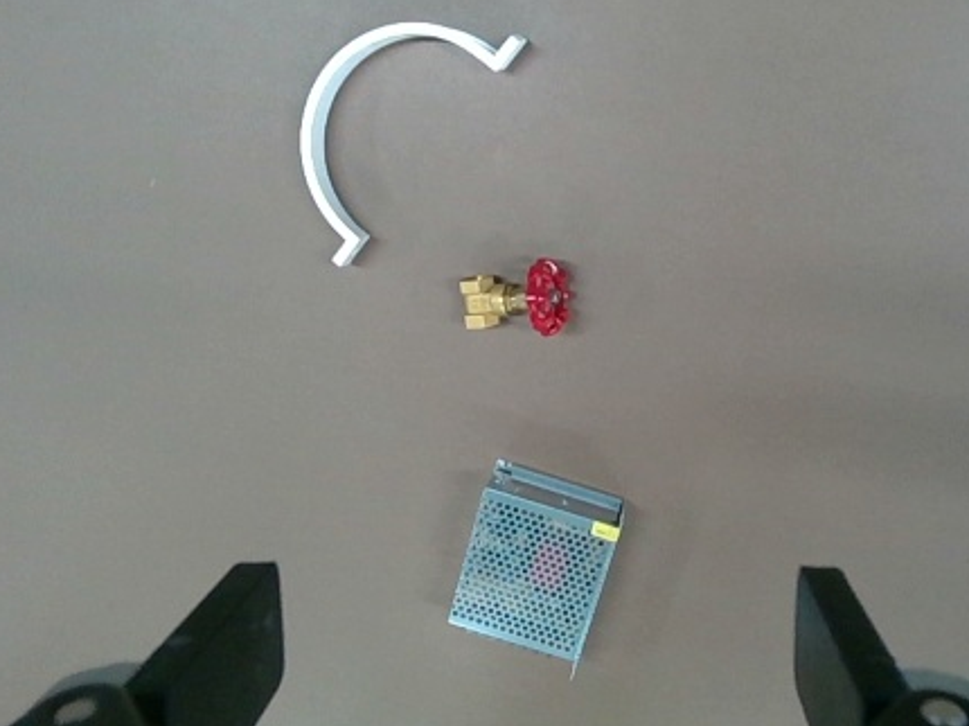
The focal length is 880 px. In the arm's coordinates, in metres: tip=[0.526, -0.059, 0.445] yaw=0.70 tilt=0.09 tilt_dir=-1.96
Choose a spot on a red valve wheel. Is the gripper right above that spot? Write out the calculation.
Red valve wheel: at (548, 280)
Going straight down, the gripper lands at: (631, 288)
Error right in the picture ≈ -0.053 m
Error up in the picture ≈ 0.012 m
Picture right, in the arm's axes = (cos(yaw), sin(yaw)) = (cos(0.70), sin(0.70)) = (0.765, 0.644)
Picture up, in the arm's axes = (-sin(yaw), cos(yaw)) = (-0.644, 0.765)
Move = error right * picture right + error up * picture up = -0.053 * (0.765, 0.644) + 0.012 * (-0.644, 0.765) = (-0.048, -0.025) m
Goal = tip + move = (0.526, -0.059) + (-0.048, -0.025) = (0.478, -0.084) m
Distance to move = sqrt((-0.048)^2 + (-0.025)^2) = 0.054 m
Lined up (within 0.02 m)? 0.054 >= 0.02, so no
